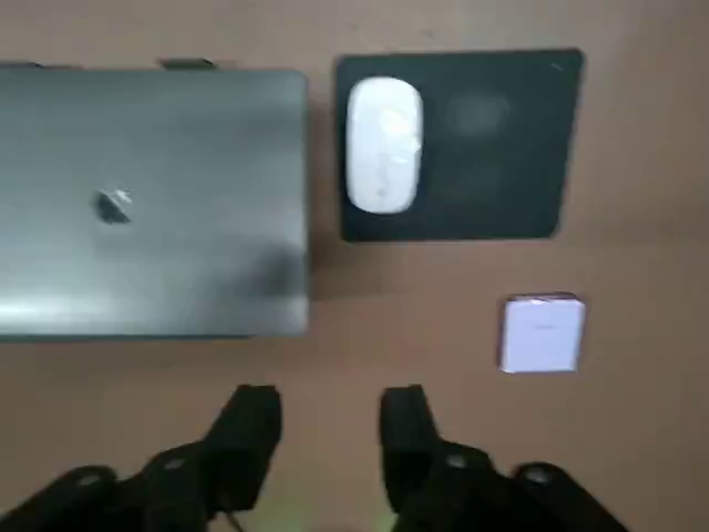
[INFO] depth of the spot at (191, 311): 346 mm
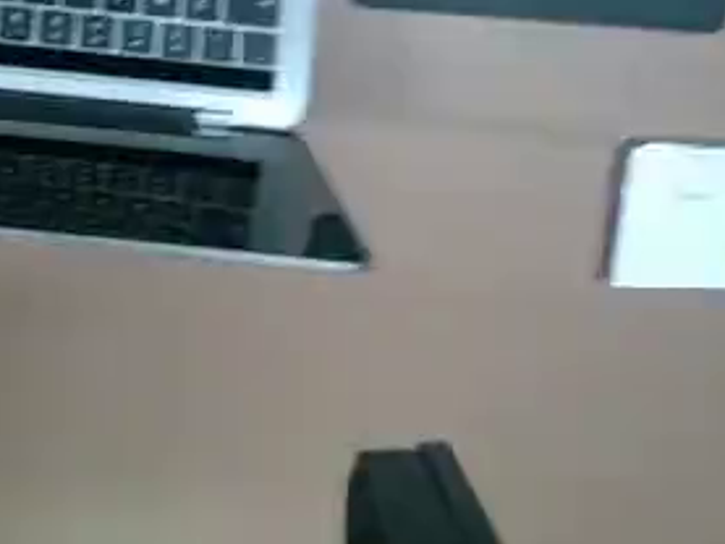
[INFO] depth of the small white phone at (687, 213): 597 mm
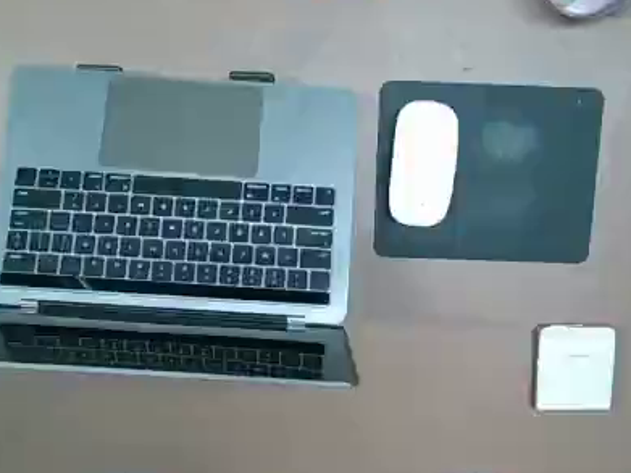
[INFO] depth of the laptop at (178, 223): 537 mm
